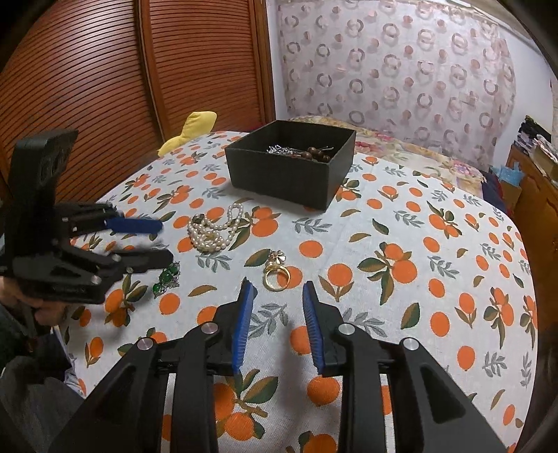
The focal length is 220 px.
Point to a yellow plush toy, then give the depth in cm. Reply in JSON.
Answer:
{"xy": [190, 131], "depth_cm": 57.4}

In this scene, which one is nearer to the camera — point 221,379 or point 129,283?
point 221,379

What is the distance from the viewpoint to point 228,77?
90.3 centimetres

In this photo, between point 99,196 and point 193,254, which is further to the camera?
point 99,196

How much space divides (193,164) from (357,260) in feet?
1.031

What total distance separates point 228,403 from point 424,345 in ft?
0.469

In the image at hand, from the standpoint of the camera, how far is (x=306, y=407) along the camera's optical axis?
0.331 feet

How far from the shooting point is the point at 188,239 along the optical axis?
0.214 metres

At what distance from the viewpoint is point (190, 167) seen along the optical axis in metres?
0.343

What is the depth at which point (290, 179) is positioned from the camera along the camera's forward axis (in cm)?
22.1

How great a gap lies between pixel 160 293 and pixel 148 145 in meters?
0.863

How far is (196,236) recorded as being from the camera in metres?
0.206

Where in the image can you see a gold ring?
[276,272]

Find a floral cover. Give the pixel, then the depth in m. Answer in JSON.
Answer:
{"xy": [412, 150], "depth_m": 1.009}

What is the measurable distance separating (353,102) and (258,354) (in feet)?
7.126

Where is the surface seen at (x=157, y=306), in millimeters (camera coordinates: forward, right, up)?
(158, -104, -62)

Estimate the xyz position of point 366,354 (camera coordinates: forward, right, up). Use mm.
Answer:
(62, 31, -42)

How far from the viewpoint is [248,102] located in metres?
1.103

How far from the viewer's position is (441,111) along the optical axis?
122.6 cm

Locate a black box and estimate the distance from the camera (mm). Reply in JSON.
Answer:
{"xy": [291, 164], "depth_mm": 206}

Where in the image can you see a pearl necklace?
(213, 230)

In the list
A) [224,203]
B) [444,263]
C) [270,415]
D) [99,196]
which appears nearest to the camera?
[270,415]
